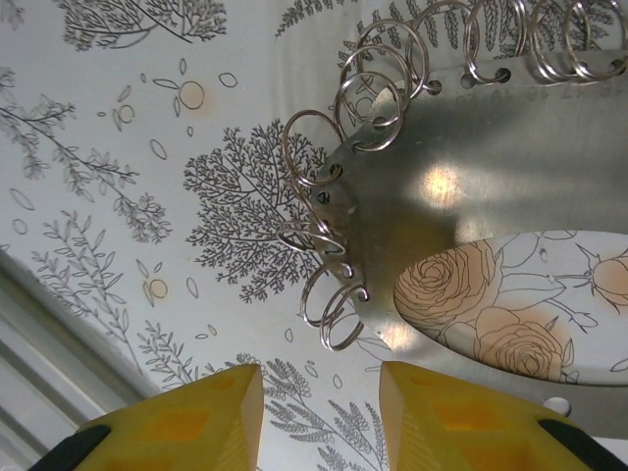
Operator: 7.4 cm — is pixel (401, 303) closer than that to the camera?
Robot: no
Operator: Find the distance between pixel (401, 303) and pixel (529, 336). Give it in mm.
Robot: 43 mm or so.
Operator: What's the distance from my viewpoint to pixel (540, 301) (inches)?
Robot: Somewhere near 4.8 in.
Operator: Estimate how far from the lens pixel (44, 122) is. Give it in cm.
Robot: Its depth is about 13.9 cm.
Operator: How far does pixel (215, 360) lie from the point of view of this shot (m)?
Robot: Approximately 0.148 m.
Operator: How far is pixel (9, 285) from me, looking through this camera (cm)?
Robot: The camera is 16.0 cm from pixel (9, 285).
